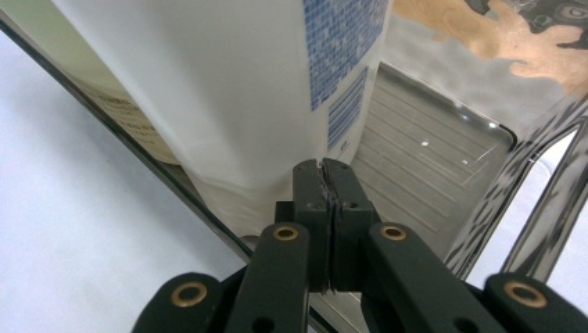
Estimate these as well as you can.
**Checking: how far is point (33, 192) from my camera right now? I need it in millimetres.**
176

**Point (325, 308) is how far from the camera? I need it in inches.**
5

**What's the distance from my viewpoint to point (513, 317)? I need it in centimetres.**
5

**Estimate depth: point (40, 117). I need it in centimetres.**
20

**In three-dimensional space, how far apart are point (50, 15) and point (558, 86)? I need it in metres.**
0.20

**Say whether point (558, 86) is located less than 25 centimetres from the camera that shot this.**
Yes

